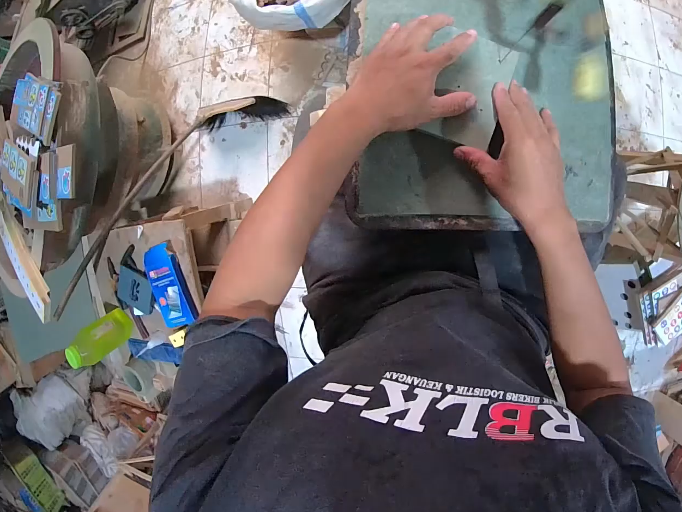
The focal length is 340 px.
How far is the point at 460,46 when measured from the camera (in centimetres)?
30.4

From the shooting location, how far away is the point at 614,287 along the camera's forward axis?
32.20 inches

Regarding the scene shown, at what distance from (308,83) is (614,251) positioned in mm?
1216

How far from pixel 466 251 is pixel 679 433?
1.714m

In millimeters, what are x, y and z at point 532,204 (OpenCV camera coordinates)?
(191, -52, 298)

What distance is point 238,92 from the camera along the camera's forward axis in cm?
107.2

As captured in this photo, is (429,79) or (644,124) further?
(644,124)

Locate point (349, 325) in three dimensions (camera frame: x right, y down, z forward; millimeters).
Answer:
(11, 97, 469)

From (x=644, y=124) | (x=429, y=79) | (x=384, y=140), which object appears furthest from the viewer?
(x=644, y=124)

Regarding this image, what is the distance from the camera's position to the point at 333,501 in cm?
16.8

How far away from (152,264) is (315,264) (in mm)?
441

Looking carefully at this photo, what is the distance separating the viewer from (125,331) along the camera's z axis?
780 mm

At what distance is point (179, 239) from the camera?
0.699 meters

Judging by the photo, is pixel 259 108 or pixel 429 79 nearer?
pixel 429 79

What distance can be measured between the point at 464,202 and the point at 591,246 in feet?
0.799

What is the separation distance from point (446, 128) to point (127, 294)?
0.820m

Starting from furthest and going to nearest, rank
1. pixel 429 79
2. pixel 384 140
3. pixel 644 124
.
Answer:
pixel 644 124 > pixel 384 140 > pixel 429 79

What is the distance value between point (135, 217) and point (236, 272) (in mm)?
1278

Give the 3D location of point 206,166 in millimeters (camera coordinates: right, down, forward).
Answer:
(-521, -323, 1173)

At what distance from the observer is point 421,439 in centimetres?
20.9

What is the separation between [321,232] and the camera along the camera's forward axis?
51.4cm

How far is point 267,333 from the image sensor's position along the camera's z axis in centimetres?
31.4

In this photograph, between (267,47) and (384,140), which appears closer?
(384,140)
